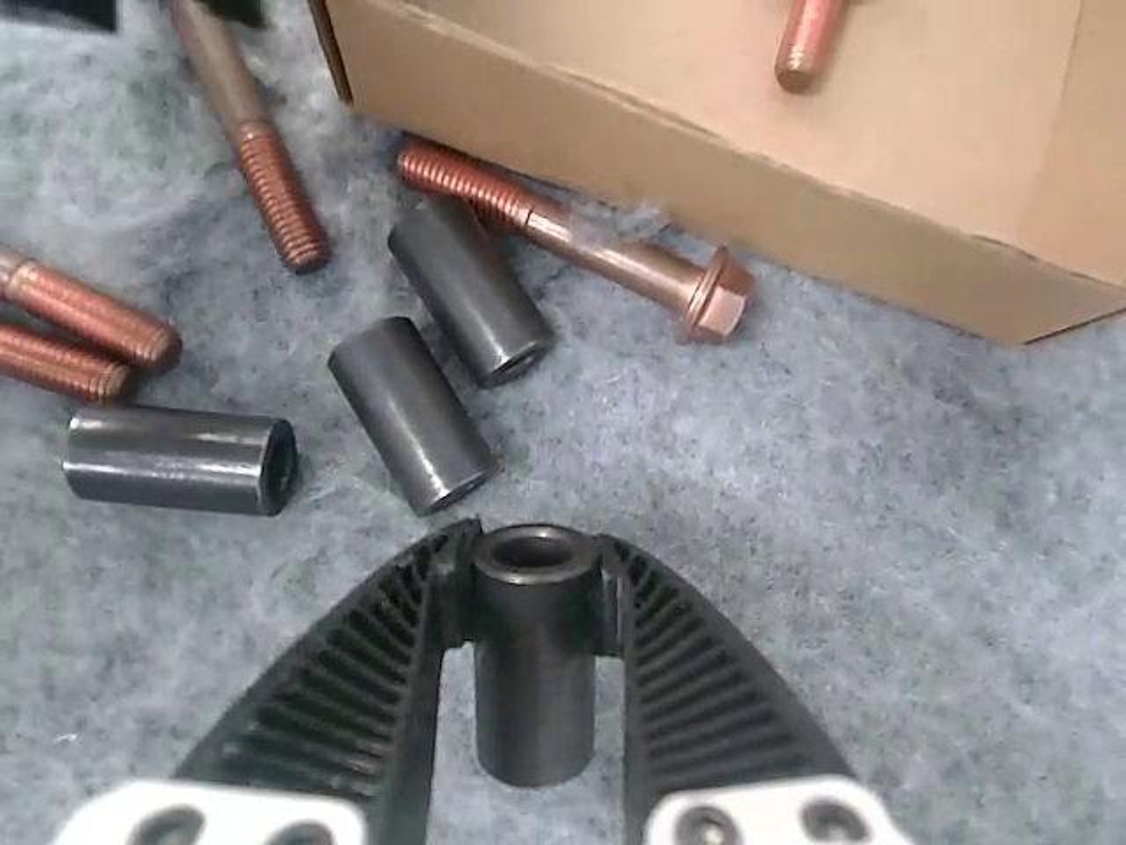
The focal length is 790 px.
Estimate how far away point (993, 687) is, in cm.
15.6
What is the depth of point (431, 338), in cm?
15.9
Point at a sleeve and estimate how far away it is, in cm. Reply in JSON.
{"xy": [530, 687], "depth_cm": 11.6}
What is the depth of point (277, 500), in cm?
14.6
